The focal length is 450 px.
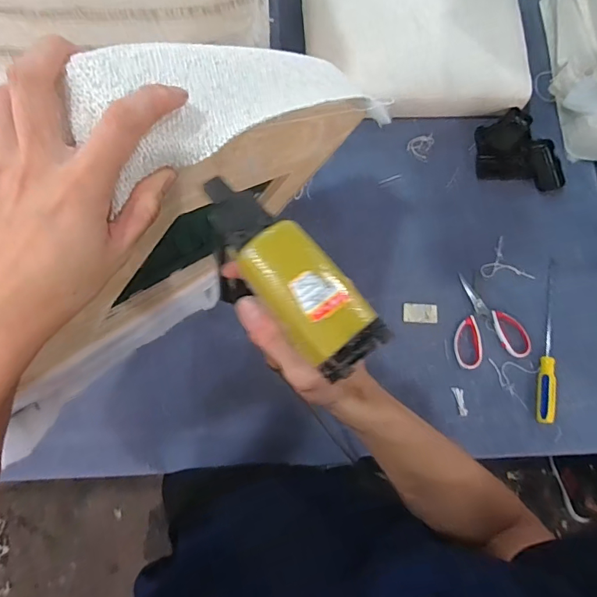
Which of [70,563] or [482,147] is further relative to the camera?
[70,563]

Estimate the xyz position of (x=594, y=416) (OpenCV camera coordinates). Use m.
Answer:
(0.524, 0.209, 0.762)

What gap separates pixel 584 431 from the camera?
753 mm

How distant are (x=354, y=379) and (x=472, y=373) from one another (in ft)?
1.773

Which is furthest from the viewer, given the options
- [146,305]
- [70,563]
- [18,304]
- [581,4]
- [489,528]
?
[70,563]

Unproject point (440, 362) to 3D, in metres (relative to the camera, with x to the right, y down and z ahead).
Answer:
(0.258, 0.116, 0.795)

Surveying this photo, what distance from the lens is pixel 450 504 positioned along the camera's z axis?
390mm

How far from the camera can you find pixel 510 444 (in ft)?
2.474

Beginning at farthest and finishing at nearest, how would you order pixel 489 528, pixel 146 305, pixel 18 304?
pixel 146 305 > pixel 489 528 > pixel 18 304

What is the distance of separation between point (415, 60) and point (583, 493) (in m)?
1.332

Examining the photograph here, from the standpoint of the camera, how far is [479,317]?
809mm

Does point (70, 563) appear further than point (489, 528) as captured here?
Yes

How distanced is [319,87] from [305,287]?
29.4 cm

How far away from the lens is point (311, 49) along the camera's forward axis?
89.7 centimetres

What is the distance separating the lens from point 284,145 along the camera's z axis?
460 millimetres

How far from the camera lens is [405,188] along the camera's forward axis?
888mm

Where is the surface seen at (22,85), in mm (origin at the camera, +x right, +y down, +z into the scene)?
(-141, -110, 237)

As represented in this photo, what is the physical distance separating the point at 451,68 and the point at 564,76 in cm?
22.5

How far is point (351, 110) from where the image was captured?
1.781 ft

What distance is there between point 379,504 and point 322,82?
0.424 meters

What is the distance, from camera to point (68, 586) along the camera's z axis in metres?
1.413

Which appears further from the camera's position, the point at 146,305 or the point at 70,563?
the point at 70,563

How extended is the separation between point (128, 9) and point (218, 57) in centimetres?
39.6
